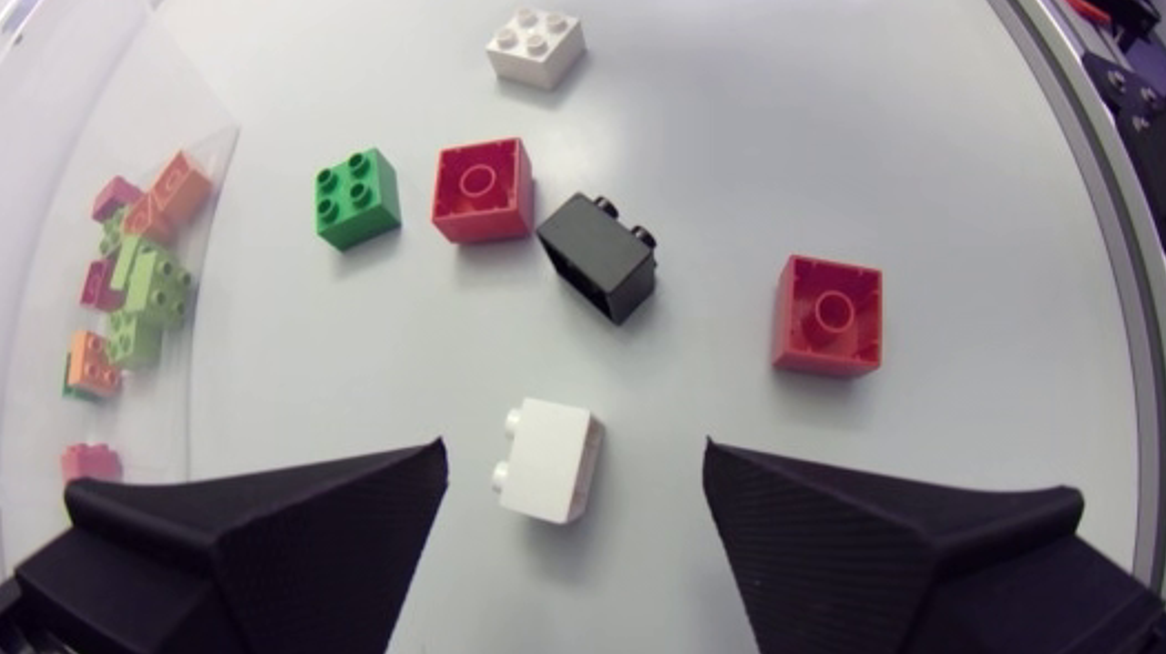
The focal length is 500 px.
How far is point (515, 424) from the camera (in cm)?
13.8
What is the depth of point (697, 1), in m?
0.21
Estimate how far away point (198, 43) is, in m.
0.31
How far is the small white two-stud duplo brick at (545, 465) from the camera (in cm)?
13.9
